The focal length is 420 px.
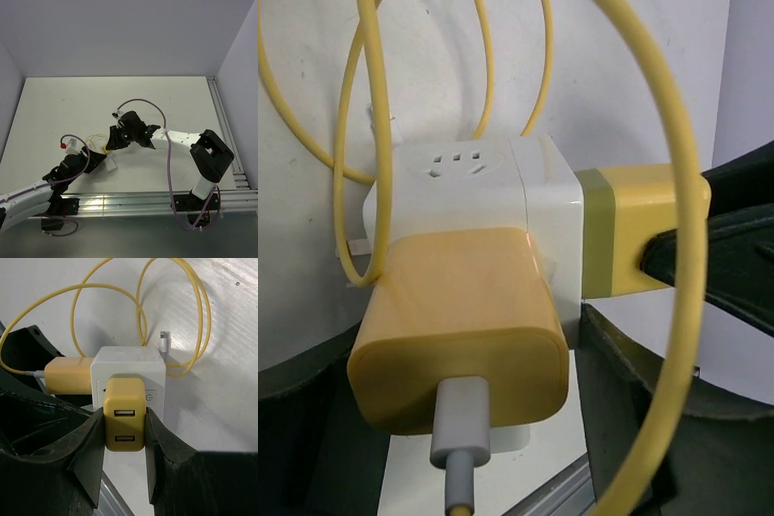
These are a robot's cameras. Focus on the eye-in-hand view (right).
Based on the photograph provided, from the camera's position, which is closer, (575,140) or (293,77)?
(293,77)

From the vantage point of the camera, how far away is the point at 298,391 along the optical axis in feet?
0.228

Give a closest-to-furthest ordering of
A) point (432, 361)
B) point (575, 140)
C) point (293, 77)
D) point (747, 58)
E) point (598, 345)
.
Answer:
point (432, 361) → point (598, 345) → point (293, 77) → point (575, 140) → point (747, 58)

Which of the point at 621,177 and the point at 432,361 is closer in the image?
the point at 432,361

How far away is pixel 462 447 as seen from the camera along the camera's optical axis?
2.75 inches

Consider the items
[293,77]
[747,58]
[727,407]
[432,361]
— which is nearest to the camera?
[727,407]

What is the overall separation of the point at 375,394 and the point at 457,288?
0.088 ft

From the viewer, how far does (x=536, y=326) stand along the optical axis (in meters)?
0.082

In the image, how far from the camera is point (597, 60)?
0.998ft

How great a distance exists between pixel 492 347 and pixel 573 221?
0.050m

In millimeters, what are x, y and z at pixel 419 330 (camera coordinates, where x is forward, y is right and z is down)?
(81, -19, 14)

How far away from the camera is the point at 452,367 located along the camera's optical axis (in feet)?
0.271

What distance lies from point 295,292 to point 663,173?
12.8cm

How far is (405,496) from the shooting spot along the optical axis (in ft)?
0.624

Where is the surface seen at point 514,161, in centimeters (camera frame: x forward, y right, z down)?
(13.3, -0.1, -3.1)

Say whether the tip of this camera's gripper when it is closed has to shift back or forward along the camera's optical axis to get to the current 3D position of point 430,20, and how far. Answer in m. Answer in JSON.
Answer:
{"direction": "forward", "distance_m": 0.025}

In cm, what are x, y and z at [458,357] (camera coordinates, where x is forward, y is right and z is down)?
(8.2, -1.1, 1.9)

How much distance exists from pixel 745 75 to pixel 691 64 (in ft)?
0.966

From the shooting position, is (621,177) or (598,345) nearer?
(598,345)

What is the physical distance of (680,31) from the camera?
1.513 ft

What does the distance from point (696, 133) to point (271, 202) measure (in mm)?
561

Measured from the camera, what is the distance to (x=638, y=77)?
373 millimetres

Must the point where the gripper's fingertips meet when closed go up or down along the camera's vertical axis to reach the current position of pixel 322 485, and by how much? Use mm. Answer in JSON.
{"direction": "down", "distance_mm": 23}

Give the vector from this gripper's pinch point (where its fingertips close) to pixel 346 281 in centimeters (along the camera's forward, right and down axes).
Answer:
(0.5, -5.4, -1.0)

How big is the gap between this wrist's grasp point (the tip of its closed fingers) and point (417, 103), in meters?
0.092

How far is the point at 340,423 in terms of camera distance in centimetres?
8.2

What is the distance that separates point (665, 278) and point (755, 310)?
0.036 metres
